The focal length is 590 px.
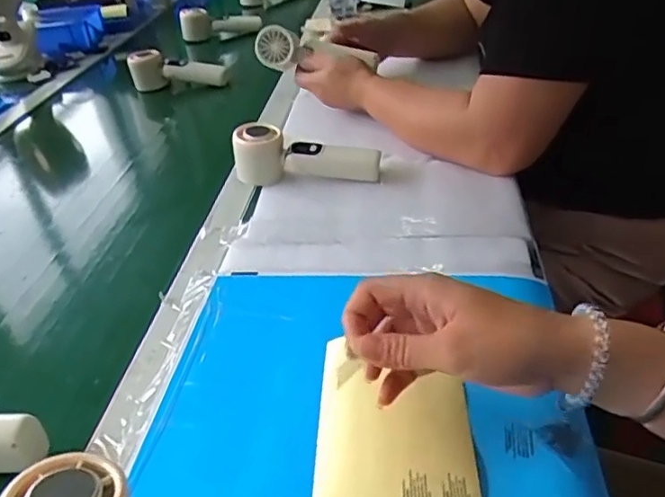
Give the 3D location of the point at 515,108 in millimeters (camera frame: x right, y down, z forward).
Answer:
(191, -147, 620)

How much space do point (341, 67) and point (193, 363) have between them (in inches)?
18.60

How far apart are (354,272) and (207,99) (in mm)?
651

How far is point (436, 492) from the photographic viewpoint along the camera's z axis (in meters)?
0.339

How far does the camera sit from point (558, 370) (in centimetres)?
31.5

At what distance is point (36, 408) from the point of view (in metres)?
1.052

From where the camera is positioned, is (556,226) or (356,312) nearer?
(356,312)

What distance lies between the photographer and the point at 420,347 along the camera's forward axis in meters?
0.325

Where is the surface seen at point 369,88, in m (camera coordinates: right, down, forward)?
(0.047, -0.203, 0.754)

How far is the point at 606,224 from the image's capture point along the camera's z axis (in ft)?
2.498

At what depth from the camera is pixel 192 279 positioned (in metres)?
0.560

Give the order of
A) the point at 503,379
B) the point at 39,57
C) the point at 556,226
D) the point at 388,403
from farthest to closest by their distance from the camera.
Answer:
the point at 39,57
the point at 556,226
the point at 388,403
the point at 503,379

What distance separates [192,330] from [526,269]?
293 millimetres

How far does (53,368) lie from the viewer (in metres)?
1.096

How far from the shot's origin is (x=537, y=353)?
311mm

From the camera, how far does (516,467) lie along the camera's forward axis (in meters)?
0.357

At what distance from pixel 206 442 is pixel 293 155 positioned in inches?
14.03

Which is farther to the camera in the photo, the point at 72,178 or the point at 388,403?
the point at 72,178

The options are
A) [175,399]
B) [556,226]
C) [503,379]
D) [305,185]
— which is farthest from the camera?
[556,226]

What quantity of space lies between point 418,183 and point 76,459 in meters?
0.460

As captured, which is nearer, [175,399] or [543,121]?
[175,399]

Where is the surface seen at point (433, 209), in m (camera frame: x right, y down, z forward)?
(0.103, -0.040, 0.608)

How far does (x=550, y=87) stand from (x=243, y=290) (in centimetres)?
37.2
